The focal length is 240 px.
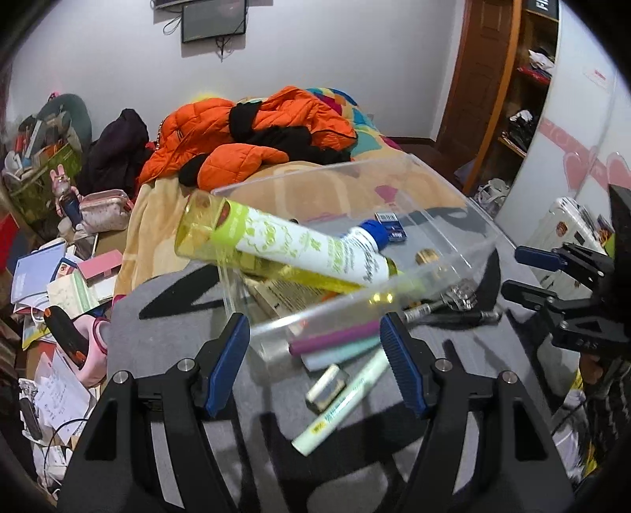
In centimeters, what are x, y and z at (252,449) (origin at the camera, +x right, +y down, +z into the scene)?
(-4.8, 14.9, 13.6)

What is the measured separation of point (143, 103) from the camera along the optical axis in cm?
105.5

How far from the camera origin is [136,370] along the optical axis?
16.4 centimetres

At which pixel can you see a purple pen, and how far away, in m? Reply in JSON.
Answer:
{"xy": [334, 341], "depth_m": 0.175}

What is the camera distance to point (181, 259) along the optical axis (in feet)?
1.368

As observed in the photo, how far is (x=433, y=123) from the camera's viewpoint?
2095 millimetres

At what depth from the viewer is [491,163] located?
47.35 inches

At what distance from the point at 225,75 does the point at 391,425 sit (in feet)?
5.915

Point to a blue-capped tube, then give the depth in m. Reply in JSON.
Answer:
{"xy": [371, 234], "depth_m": 0.235}

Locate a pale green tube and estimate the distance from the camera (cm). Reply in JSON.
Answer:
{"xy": [343, 403], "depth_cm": 15.5}

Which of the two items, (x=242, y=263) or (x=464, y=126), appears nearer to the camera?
(x=242, y=263)

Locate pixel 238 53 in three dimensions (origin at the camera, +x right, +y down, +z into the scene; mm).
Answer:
(-502, -1306, 1100)

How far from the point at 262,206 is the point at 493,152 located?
1603mm

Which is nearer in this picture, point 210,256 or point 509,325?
point 210,256

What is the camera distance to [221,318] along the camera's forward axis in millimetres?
210

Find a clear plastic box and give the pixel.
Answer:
(446,185)

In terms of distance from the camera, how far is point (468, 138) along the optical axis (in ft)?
5.627

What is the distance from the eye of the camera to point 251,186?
0.235 m

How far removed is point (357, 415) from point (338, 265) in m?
0.122

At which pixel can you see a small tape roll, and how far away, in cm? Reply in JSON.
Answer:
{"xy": [327, 389], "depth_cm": 15.6}

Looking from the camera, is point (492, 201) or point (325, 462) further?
point (492, 201)

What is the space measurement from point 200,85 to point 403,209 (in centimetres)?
161.2
